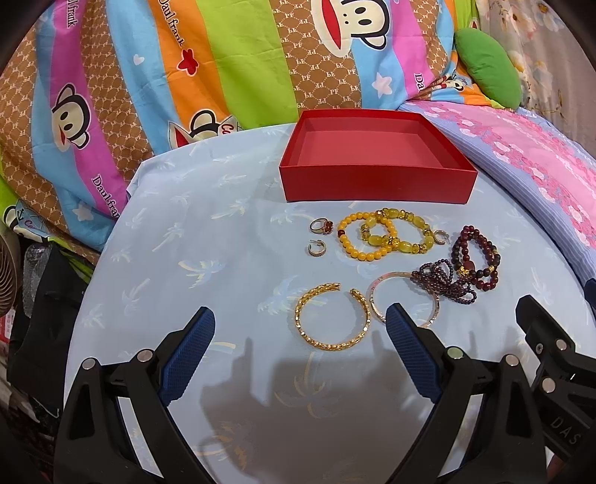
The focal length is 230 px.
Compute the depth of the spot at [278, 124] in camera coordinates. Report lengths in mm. Around 449 mm
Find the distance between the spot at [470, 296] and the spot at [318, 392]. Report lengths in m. Around 0.156 m
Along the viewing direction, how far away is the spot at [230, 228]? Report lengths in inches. Around 10.5 in
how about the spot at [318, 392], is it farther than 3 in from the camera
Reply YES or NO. YES
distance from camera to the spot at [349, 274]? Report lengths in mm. Around 200 mm
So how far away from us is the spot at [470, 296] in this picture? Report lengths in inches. Around 6.4 in
